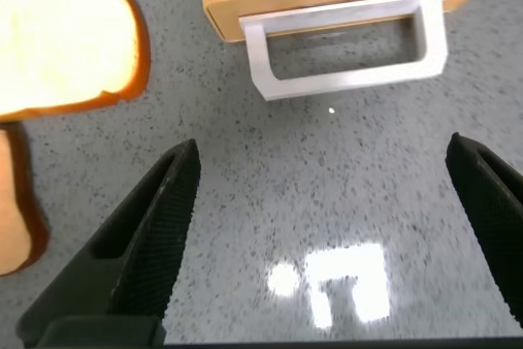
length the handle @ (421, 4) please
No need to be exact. 15 cm
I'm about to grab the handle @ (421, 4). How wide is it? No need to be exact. 6 cm
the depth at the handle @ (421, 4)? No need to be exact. 24 cm
